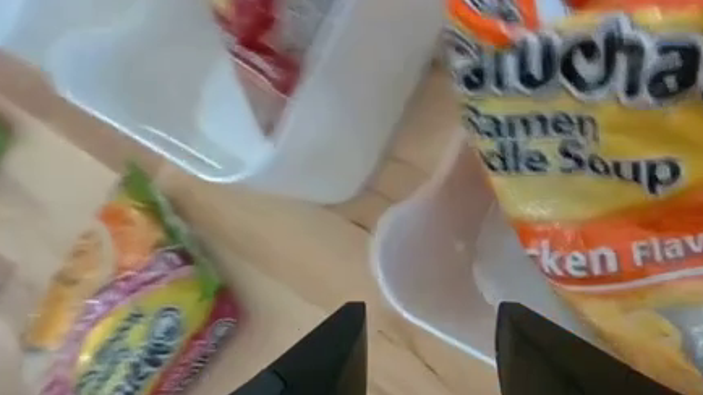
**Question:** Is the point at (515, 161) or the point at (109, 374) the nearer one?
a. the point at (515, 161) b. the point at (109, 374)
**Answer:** a.

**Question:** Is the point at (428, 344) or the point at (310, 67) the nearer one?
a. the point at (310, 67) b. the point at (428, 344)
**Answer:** a.

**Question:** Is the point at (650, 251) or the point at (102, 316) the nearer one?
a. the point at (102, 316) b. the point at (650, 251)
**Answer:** b.

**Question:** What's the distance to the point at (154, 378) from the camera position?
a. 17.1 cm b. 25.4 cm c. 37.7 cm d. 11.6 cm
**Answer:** b.

